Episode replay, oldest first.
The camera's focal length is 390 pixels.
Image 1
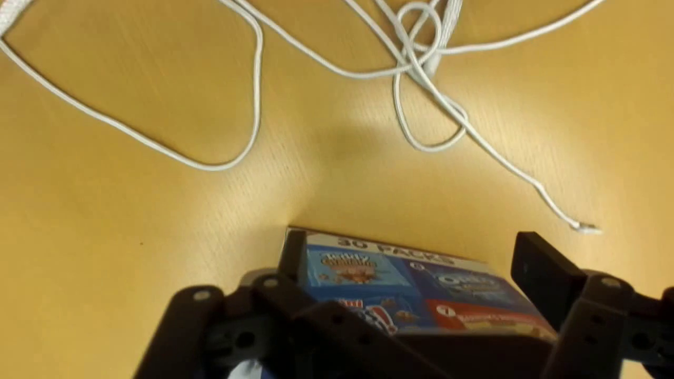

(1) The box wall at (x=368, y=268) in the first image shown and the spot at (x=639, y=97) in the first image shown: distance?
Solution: 33.4 cm
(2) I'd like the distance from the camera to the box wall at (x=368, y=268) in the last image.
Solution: 35.8 cm
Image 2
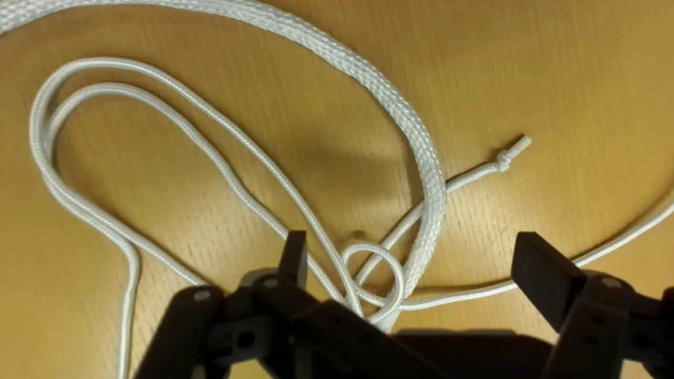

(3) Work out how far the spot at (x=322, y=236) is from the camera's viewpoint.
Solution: 25.5 cm
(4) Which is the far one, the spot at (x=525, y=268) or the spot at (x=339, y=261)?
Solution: the spot at (x=339, y=261)
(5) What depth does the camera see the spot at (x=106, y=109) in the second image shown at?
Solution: 23.1 cm
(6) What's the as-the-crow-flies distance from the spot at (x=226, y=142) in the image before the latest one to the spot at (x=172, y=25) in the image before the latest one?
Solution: 12.0 cm
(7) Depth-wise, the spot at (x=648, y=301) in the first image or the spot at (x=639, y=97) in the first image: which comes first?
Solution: the spot at (x=648, y=301) in the first image
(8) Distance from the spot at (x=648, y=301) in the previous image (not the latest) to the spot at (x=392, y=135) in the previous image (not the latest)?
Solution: 30.7 cm
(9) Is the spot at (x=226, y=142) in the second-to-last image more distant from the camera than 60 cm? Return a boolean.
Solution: false
